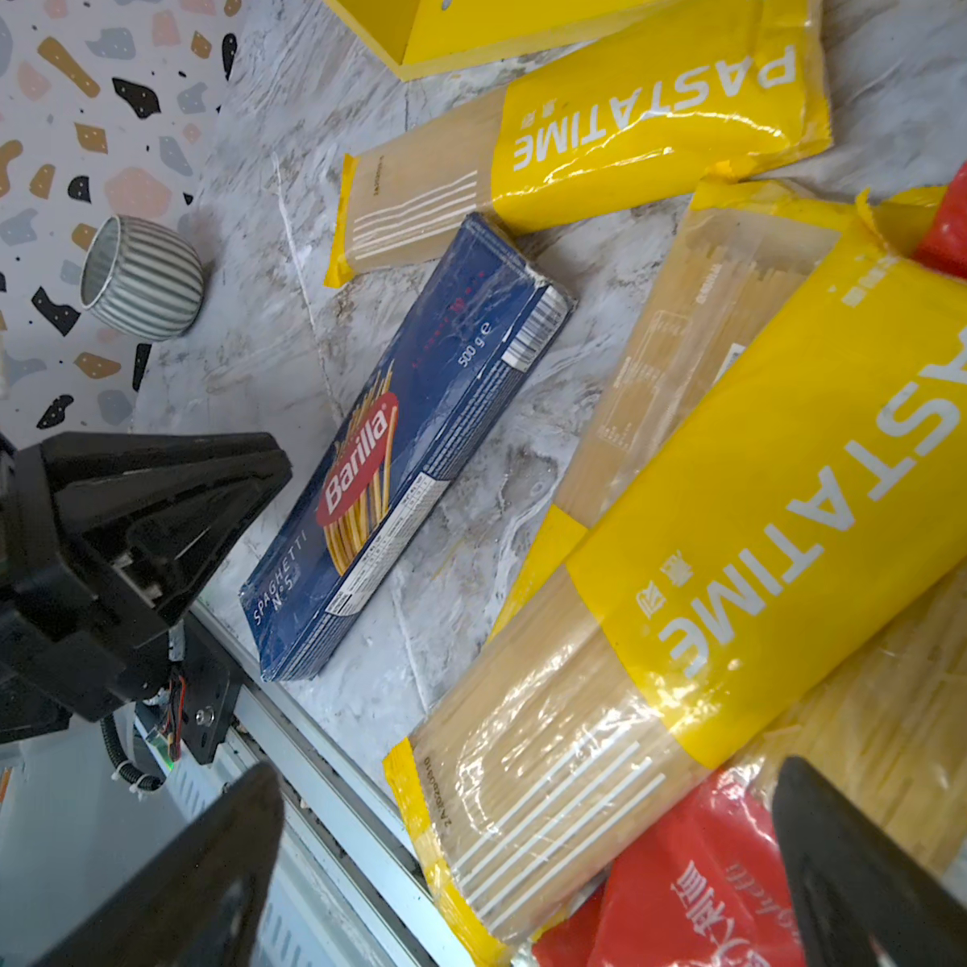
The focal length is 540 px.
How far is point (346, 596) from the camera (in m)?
0.308
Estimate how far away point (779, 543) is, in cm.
15.7
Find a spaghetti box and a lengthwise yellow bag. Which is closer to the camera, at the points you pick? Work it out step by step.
Spaghetti box: pixel (488, 313), depth: about 26.5 cm
Lengthwise yellow bag: pixel (693, 95), depth: about 21.9 cm
Compare the depths: 21.9 < 26.5
Closer: lengthwise yellow bag
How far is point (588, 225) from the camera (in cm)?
28.2
